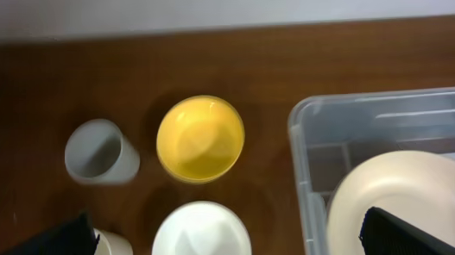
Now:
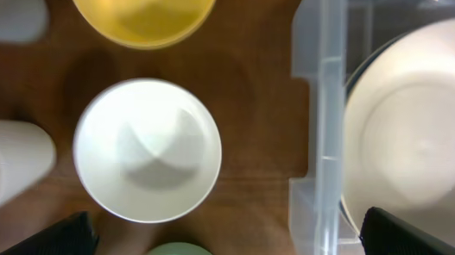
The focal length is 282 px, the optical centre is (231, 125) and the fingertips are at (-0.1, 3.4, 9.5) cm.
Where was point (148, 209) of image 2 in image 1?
out of view
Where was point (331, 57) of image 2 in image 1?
[303, 181]
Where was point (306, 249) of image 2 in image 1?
out of view
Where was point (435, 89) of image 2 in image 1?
[402, 198]
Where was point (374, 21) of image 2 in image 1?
[349, 153]
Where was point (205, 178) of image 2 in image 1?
out of view
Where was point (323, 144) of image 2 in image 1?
[306, 231]
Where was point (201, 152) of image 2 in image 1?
out of view
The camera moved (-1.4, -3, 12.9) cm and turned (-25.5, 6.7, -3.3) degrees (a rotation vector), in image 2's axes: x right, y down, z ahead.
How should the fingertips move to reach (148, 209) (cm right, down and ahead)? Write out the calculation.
Match in image 1: out of view, so can't triangulate
Estimated depth: about 24.6 cm
Right of the camera: about -7.4 cm
Down from the camera: about 7.4 cm
Offset = (right, down, depth) - fingertips = (-7.4, 7.4, 24.6) - (-0.1, 3.4, 9.5) = (-7.3, 4.0, 15.1) cm
Between the fingers? no
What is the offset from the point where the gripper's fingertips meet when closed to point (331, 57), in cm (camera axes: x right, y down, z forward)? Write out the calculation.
Match in image 1: (303, 181)
Lens distortion: small
With the camera's turn undone = (303, 181) rotated by (25.5, -6.7, 3.3) degrees = (269, 56)
Parallax in x = 269 - 331 = -62 px
Pixels from centre = 269 - 231 = 38 px
Depth = (focal length * move right - pixels from centre * move ahead) / parallax = (282 * (-1.4) - 38 * 12.9) / (-62) = (-394.8 - 490.2) / (-62) = -885 / (-62) = 14.3 cm
Right of the camera = (x - centre x) * depth / focal length = (331 - 231) * 14.3 / 282 = 5.1 cm
Down from the camera = (y - centre y) * depth / focal length = (57 - 125) * 14.3 / 282 = -3.4 cm
Offset = (right, down, depth) - fingertips = (5.1, -3.4, 14.3) - (-0.1, 3.4, 9.5) = (5.2, -6.8, 4.8) cm
Between the fingers? no
